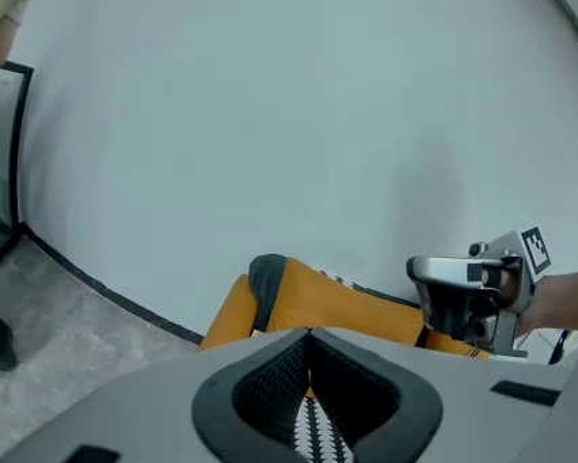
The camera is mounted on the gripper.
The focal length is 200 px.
1. How far from the camera would you say pixel (x=166, y=102) is in centimeters? Digits only.
57.4
2. Quick one: depth of pixel (x=403, y=145) in centimeters? Digits only.
57.1
3. Quick one: depth of pixel (x=276, y=174) in centimeters? Digits only.
62.9
4. distance from camera to pixel (x=140, y=121) in centimeters? Digits only.
59.5
5. How far are pixel (x=411, y=102) and pixel (x=276, y=174) from each other in centimeters? Digits only.
50.2
